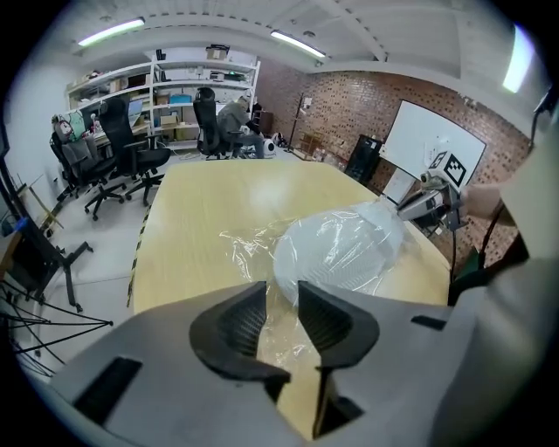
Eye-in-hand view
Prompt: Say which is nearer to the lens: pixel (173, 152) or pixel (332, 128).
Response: Pixel (173, 152).

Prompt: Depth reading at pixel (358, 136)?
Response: 2.15 metres.

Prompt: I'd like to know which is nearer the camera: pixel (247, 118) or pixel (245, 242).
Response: Pixel (245, 242).

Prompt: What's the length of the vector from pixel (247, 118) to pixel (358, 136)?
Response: 2.12 metres.

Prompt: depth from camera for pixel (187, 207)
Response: 0.19 metres.

